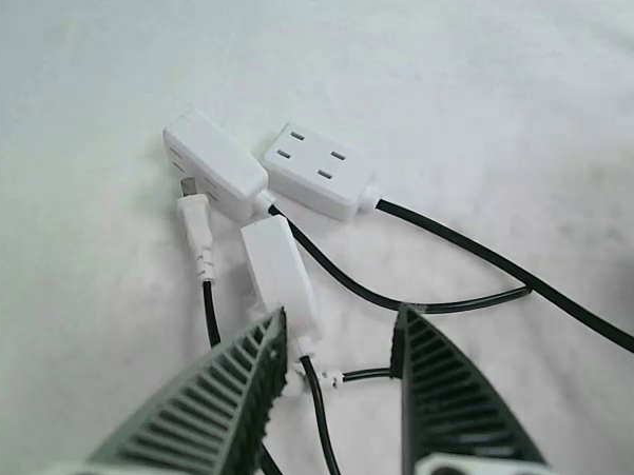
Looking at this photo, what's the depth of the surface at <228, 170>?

around 18.6 centimetres

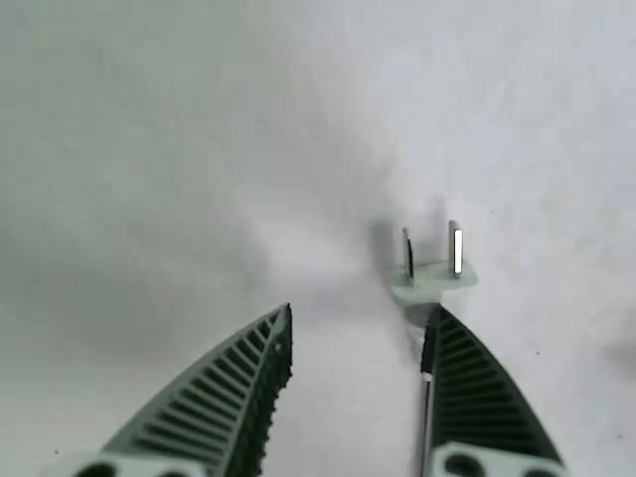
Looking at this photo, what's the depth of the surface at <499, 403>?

around 8.7 centimetres

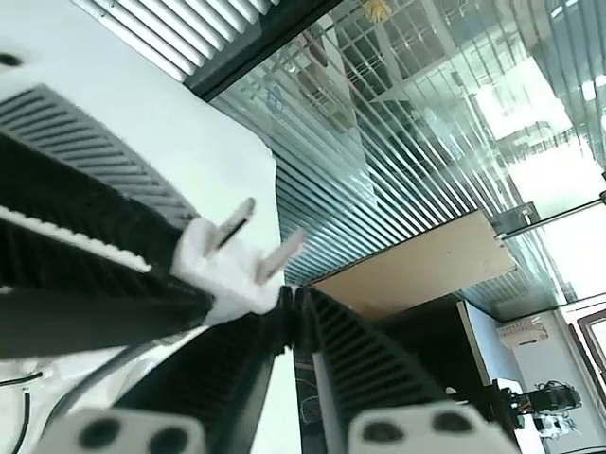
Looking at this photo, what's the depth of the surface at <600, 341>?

around 180.2 centimetres

